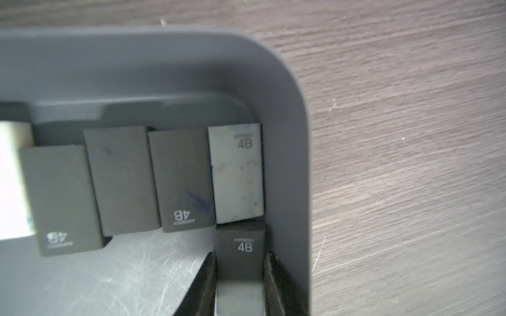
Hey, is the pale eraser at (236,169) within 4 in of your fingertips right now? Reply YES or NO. YES
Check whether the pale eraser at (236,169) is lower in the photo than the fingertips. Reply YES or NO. NO
